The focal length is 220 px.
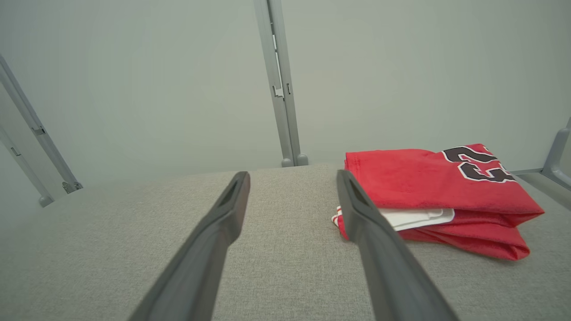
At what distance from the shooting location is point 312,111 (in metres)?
0.734

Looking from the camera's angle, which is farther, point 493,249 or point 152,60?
point 152,60

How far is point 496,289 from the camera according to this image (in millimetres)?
200

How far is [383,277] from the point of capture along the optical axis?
6.1 centimetres

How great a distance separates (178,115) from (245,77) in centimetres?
27.9

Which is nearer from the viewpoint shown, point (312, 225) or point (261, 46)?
point (312, 225)

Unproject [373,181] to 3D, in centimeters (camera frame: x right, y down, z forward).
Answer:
(11.3, 3.0, 28.9)

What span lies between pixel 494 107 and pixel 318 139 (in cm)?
56.1

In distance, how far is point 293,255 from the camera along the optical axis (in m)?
0.266

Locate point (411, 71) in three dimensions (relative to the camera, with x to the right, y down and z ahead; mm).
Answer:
(375, -261, 657)

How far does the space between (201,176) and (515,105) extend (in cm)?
95.9

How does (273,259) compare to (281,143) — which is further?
(281,143)

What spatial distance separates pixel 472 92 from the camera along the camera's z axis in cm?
66.6

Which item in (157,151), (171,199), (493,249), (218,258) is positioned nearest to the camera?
(218,258)

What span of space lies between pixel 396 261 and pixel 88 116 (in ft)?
3.537

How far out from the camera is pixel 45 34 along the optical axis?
2.202ft

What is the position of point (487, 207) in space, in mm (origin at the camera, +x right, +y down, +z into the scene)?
(208, 52, 223)

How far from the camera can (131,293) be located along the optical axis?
0.824 feet

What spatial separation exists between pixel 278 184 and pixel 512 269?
0.326m

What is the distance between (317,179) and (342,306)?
0.230 meters

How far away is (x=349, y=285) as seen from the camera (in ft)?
0.739

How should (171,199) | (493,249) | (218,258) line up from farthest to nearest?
(171,199) > (493,249) > (218,258)

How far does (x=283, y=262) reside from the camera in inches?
10.22
